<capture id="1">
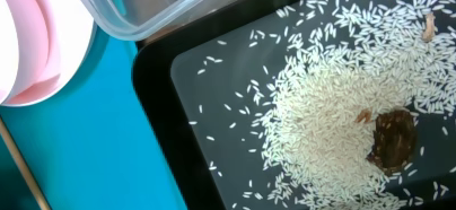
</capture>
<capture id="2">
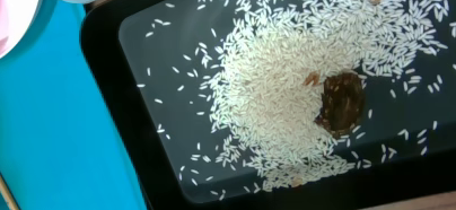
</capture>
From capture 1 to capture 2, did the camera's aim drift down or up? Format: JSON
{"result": "down"}
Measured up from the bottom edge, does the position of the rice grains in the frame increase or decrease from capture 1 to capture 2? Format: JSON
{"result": "increase"}
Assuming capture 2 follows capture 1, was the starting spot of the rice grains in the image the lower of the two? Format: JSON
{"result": "yes"}
